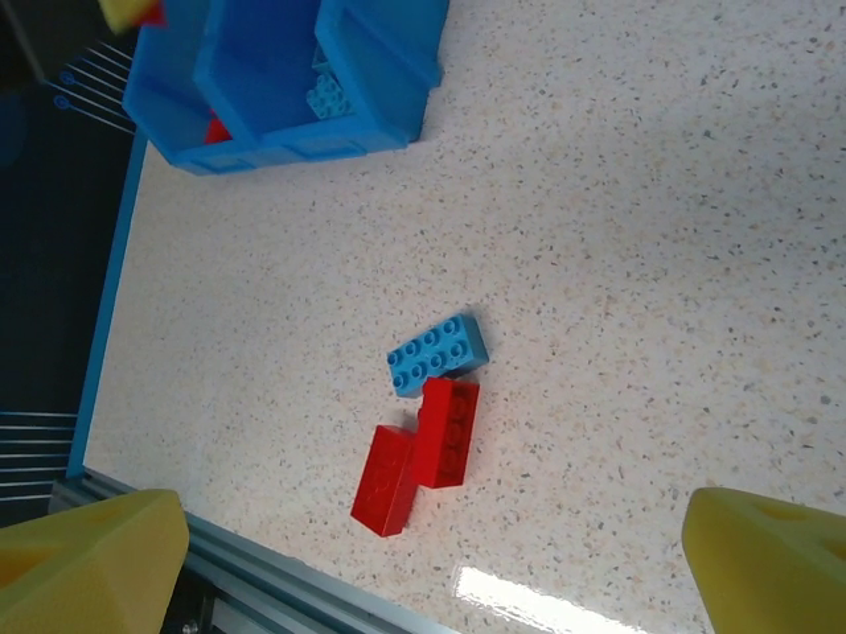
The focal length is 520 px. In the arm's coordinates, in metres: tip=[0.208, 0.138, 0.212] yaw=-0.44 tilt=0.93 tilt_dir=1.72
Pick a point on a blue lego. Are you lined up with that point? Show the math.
Blue lego: at (451, 350)
Where the gripper would land if lowered vertically: (683, 481)
Offset right in the picture ≈ -0.118 m
Offset up in the picture ≈ 0.076 m
Picture right, in the arm's axes = (cos(yaw), sin(yaw)) = (cos(-0.44), sin(-0.44)) = (0.905, -0.426)
Picture up, in the arm's axes = (-sin(yaw), cos(yaw)) = (0.426, 0.905)
Move = offset right · picture right + offset up · picture up = -0.118 · (0.905, -0.426) + 0.076 · (0.426, 0.905) = (-0.074, 0.119) m
New position = tip + move = (0.208, 0.138) + (-0.074, 0.119) = (0.134, 0.257) m
Length of the move = √((-0.074)² + 0.119²) = 0.140 m
Lined up (within 0.02 m)? 0.140 ≥ 0.02, so no
